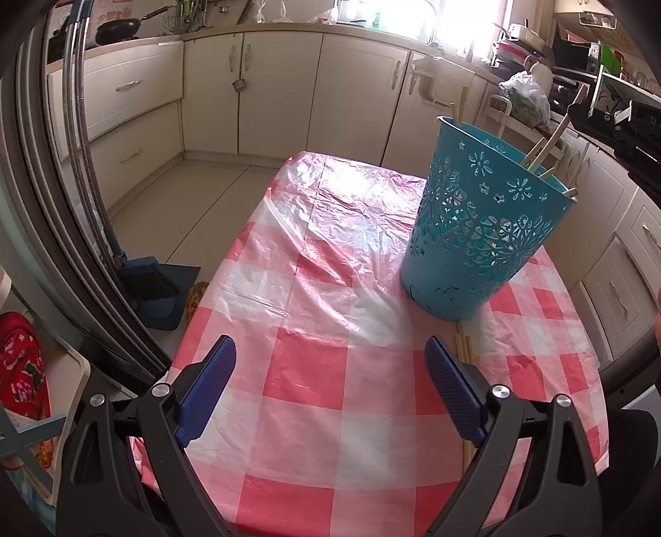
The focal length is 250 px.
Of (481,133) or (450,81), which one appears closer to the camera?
(481,133)

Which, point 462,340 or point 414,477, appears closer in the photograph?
point 414,477

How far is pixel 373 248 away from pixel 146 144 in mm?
1236

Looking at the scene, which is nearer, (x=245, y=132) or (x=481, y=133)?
(x=481, y=133)

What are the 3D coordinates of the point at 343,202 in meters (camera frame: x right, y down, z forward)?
(0.019, -0.088, 0.328)

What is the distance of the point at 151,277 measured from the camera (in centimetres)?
45.4

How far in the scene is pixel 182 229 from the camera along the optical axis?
2.824 feet

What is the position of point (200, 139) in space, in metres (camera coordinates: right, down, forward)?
(-0.701, -0.709, 1.139)

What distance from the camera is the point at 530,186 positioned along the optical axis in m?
0.110

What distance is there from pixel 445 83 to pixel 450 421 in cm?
103.7

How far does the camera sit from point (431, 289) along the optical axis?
210 millimetres

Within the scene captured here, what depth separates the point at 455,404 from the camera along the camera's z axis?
76 mm

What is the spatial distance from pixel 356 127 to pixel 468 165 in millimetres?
1055

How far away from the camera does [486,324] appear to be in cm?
22.4

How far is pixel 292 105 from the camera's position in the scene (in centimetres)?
98.4

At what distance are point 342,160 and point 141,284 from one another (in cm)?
50.8

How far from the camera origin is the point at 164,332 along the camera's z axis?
0.572 m

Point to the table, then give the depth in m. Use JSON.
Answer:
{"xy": [314, 397], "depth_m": 0.157}
